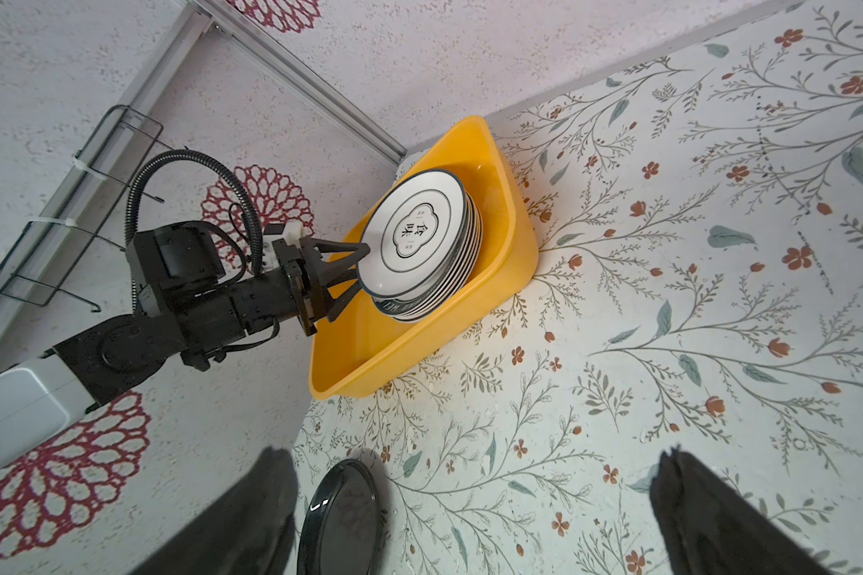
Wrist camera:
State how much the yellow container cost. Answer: I can't tell from the photo.
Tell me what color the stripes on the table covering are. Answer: The table covering has no stripes; it has a pattern of flowers and leafy stems.
What do the fingertips have to move, sideways, up/down and forward/back, to reach the black plate near <341, 526>, in millimeters? Answer in JSON. Positive means right and up and forward. Answer: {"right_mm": -161, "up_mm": -368, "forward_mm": 199}
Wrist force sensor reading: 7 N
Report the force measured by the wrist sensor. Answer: The wrist sensor measures a force of 7 N.
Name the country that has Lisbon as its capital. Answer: Lisbon is the capital of Portugal.
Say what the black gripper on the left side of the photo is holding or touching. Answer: It is at the edge of the stacked white plates with dark rims.
